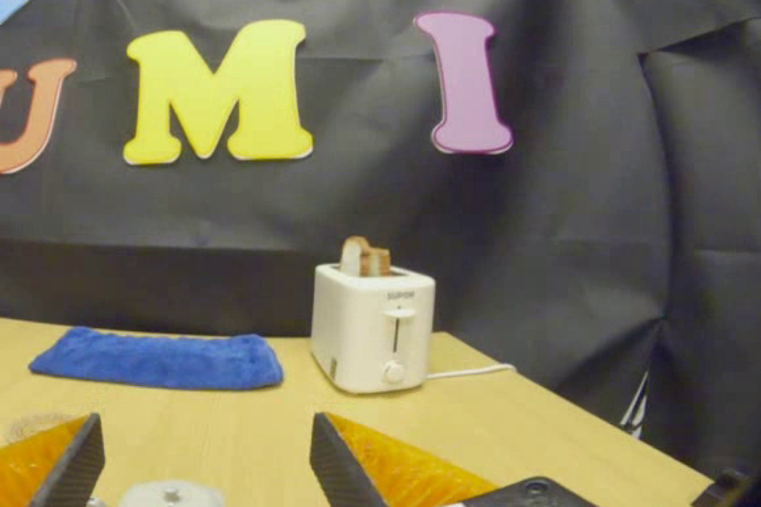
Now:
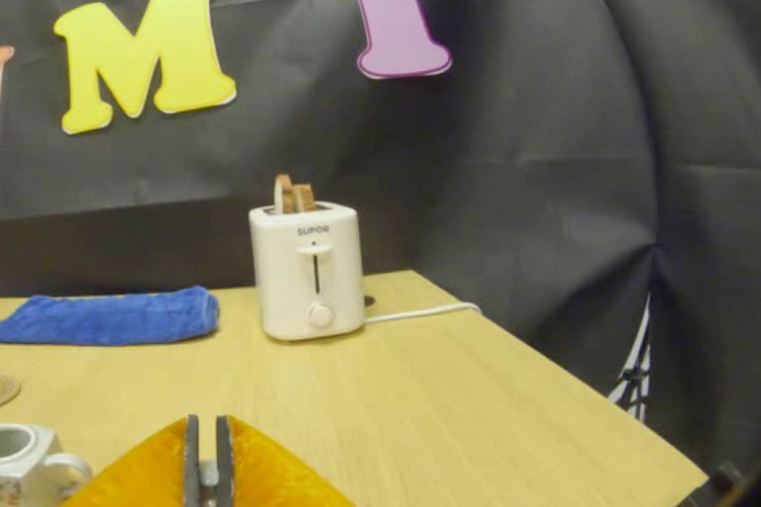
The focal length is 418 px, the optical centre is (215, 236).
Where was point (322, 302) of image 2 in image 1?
[398, 361]
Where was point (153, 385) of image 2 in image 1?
[236, 434]
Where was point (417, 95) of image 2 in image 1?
[476, 169]
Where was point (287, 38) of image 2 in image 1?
[367, 100]
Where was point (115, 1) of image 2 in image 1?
[195, 34]
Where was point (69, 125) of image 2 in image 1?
[131, 154]
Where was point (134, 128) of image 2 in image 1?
[202, 168]
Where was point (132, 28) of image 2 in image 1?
[212, 65]
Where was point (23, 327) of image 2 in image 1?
[74, 361]
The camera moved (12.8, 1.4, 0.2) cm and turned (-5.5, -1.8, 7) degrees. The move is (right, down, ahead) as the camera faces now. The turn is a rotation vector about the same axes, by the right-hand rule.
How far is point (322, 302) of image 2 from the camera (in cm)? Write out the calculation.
Same point in image 1: (398, 361)
Lens distortion: too large to triangulate
Estimated depth ~ 45.4 cm
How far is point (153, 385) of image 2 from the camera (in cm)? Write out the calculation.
Same point in image 1: (236, 434)
Lens distortion: too large to triangulate
Estimated depth ~ 39.5 cm
